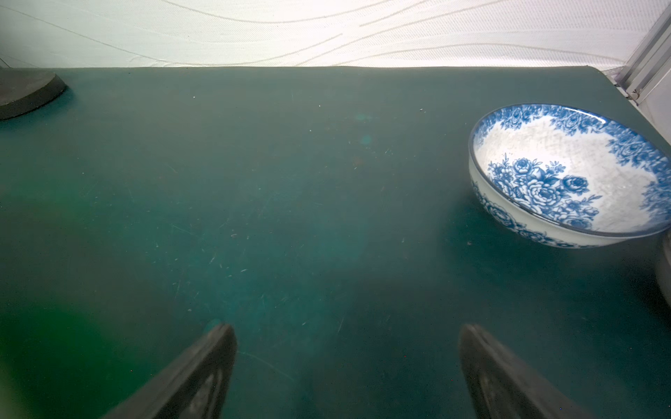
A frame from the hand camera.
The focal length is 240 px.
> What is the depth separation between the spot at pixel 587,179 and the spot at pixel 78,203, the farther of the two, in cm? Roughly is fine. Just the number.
6
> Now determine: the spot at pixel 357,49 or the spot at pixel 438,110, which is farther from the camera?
spot at pixel 357,49
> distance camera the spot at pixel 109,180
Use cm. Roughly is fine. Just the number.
27
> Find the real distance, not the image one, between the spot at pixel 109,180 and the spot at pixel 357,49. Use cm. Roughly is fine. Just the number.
38
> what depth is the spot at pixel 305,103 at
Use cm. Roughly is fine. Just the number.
34
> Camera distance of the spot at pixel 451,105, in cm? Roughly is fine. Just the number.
31
